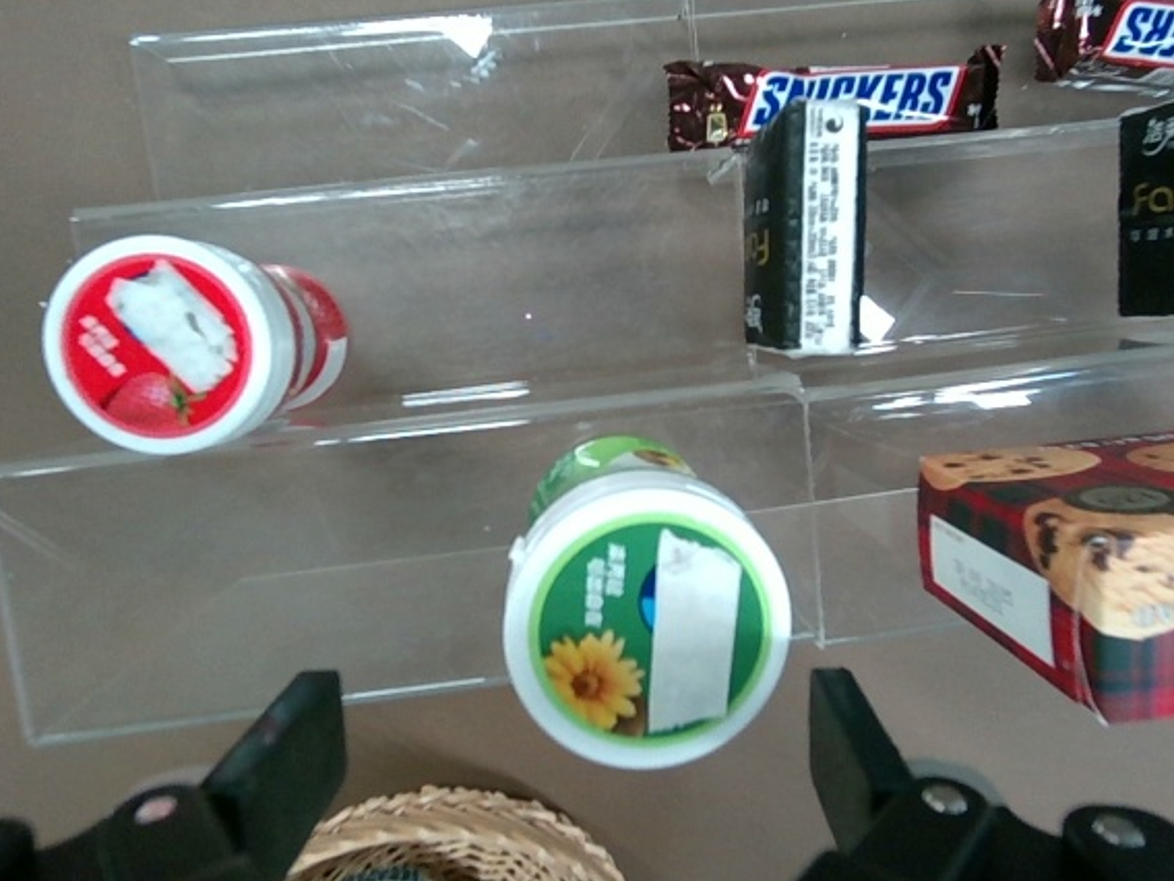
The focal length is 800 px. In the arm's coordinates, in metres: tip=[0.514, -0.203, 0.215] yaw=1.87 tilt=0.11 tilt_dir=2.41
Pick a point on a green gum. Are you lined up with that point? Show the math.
Green gum: at (645, 611)
Going straight down, the gripper lands at: (579, 680)
Offset right in the picture ≈ 0.012 m
Offset up in the picture ≈ 0.016 m
Picture right, in the arm's axes = (cos(yaw), sin(yaw)) = (cos(1.87), sin(1.87)) = (-0.295, 0.956)
Picture up, in the arm's axes = (-sin(yaw), cos(yaw)) = (-0.956, -0.295)
Move = offset right * picture right + offset up * picture up = 0.012 * (-0.295, 0.956) + 0.016 * (-0.956, -0.295) = (-0.019, 0.007) m
Goal = tip + move = (0.514, -0.203) + (-0.019, 0.007) = (0.495, -0.196) m
Distance to move = sqrt((-0.019)^2 + 0.007^2) = 0.02025 m
Lined up (within 0.02 m)? 0.02025 >= 0.02, so no
